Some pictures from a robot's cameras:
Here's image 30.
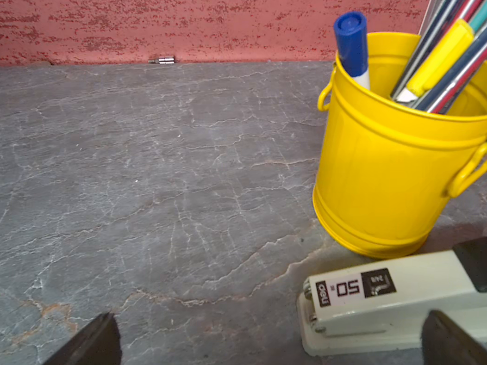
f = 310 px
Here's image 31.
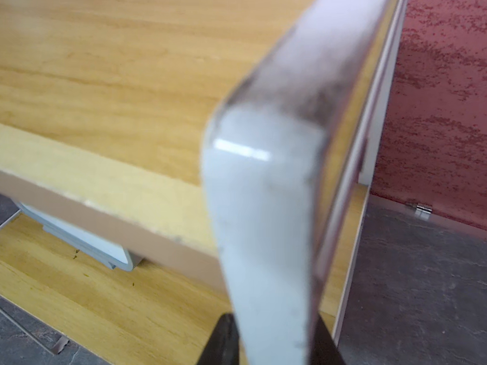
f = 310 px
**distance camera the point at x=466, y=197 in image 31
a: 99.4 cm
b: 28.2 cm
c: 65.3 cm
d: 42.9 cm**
d

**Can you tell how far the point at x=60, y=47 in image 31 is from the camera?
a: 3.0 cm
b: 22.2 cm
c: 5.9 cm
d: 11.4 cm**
d

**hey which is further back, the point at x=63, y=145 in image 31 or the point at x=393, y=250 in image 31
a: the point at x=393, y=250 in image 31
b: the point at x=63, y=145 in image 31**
a

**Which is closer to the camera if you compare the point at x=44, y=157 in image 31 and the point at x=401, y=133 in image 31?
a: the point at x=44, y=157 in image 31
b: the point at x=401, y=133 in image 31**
a

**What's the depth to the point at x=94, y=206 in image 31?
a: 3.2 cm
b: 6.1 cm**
b

